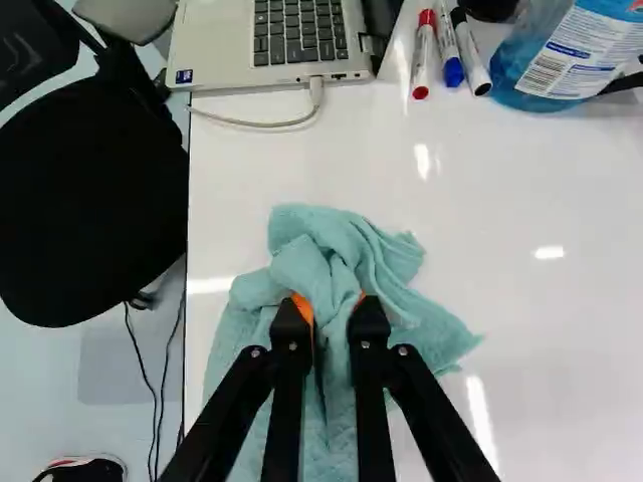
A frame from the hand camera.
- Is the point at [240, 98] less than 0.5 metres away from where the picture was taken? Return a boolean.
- True
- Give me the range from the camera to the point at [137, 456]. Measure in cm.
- 84 centimetres
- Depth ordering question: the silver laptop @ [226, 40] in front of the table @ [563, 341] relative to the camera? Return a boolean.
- False
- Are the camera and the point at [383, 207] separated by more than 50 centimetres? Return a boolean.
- False
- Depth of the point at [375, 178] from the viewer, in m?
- 0.23 metres
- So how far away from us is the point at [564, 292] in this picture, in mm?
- 204 millimetres
